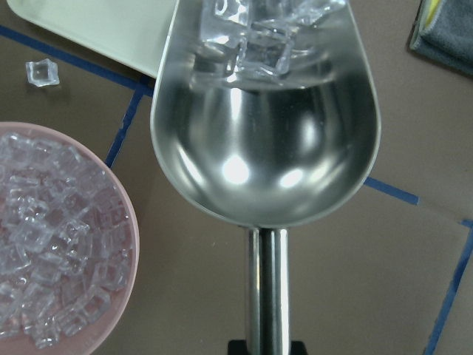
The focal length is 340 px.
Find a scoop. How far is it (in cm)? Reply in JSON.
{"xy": [270, 154], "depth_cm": 14.9}
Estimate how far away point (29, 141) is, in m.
0.284
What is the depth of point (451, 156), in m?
0.376
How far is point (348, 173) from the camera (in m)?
0.141
